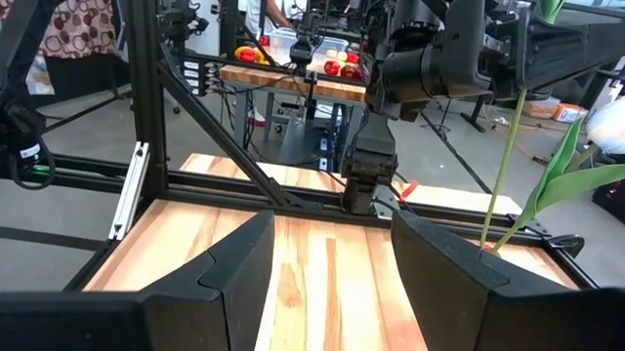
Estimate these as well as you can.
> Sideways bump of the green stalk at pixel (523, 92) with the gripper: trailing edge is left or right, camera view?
Left
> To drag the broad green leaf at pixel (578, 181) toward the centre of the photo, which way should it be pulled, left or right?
Left
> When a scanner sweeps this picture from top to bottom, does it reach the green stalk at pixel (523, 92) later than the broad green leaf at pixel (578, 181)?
No
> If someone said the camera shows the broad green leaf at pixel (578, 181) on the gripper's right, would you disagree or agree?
Agree
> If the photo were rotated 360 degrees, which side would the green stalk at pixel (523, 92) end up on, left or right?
Right
